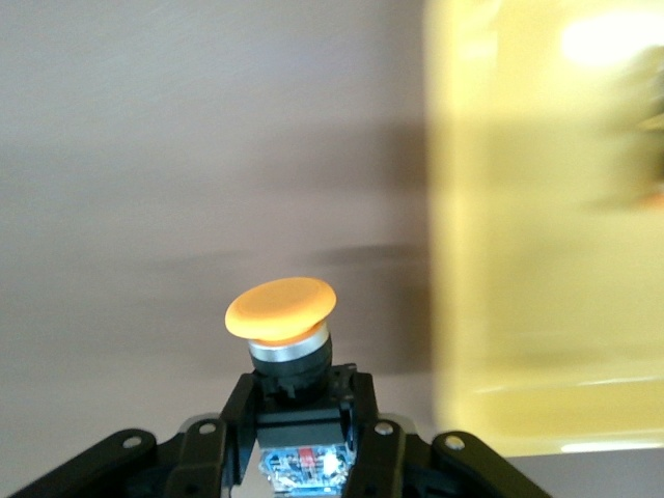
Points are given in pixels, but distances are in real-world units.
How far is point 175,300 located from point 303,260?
77mm

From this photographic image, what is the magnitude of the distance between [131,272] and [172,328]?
0.131ft

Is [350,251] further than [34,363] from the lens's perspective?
No

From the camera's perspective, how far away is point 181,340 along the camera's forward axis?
236mm

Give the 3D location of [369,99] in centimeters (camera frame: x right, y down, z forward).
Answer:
(1.6, -7.1, 18.8)

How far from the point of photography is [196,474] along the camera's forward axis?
0.296 ft

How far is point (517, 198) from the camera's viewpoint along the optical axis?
0.664ft

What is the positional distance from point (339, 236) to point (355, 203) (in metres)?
0.019

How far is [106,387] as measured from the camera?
0.249 m

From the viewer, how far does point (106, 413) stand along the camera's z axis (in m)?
0.256

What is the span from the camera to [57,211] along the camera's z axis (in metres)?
0.210

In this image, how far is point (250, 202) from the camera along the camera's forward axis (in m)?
0.208

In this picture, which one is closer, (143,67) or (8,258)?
(143,67)

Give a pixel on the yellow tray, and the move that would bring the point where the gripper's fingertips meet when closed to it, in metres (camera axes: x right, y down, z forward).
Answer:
(540, 260), offset (0.121, -0.054, 0.050)

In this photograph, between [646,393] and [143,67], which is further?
[646,393]

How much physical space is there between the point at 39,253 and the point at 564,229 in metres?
0.282

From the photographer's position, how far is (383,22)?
177mm

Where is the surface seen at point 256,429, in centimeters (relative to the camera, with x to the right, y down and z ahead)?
(-2.6, 6.0, 13.4)

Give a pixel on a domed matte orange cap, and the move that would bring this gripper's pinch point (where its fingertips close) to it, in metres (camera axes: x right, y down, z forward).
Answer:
(282, 309), offset (-0.006, -0.041, -0.034)
